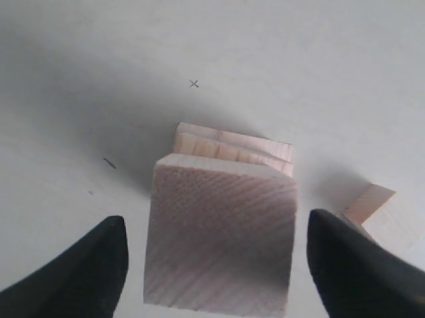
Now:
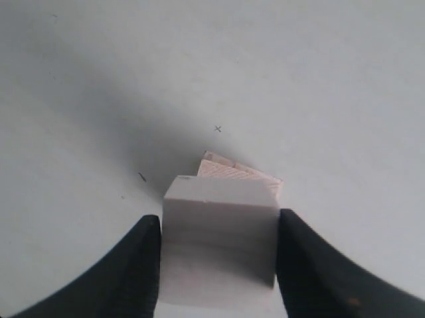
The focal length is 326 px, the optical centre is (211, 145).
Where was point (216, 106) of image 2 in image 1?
[188, 54]
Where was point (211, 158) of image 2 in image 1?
[188, 131]
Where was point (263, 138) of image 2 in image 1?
[256, 86]
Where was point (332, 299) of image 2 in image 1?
on the gripper
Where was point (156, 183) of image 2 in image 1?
[129, 168]
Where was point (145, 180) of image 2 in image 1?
[114, 167]
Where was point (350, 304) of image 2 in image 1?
on the gripper
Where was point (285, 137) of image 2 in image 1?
[285, 79]
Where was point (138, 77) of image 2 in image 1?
[75, 31]
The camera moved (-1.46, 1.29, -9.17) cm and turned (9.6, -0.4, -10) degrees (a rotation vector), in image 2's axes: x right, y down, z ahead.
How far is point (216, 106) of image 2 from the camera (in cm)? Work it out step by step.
Same point in image 1: (188, 54)
Lens distortion: small
Without the rotation = (188, 54) rotated by (-9.6, 0.4, 10) degrees = (202, 108)
Parallax in x = 202 − 216 = -14 px
Pixels from centre = 202 − 211 = -9 px
Depth = (focal length × move right − pixels from centre × move ahead) ÷ parallax = (326 × (-1.46) − (-9) × (-9.17)) ÷ (-14) = (-475.96 − 82.53) ÷ (-14) = -558.49 ÷ (-14) = 39.9 cm
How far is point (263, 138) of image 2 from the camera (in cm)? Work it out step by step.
Same point in image 1: (256, 86)
Lens distortion: small
Without the rotation = (256, 86) rotated by (-9.6, 0.4, 10) degrees = (262, 150)
Parallax in y = 150 − 138 = 12 px
Pixels from centre = 150 − 145 = 5 px
Depth = (focal length × move down − pixels from centre × move ahead) ÷ parallax = (326 × 1.29 − 5 × (-9.17)) ÷ 12 = (420.54 − (-45.85)) ÷ 12 = 466.39 ÷ 12 = 38.9 cm
